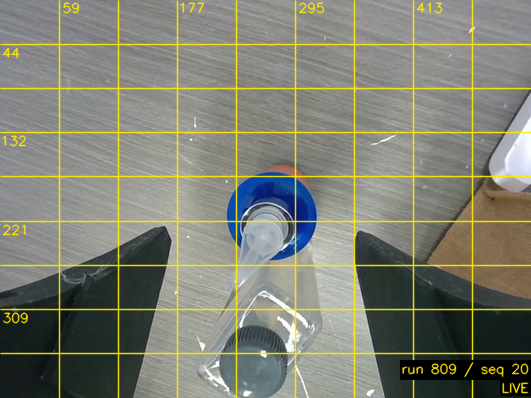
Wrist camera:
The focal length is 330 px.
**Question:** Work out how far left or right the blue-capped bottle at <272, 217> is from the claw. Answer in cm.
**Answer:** 0.6 cm to the right

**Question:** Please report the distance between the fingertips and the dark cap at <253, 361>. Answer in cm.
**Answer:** 6.5 cm

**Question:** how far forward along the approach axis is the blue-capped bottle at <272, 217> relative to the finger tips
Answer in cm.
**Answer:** 1.3 cm

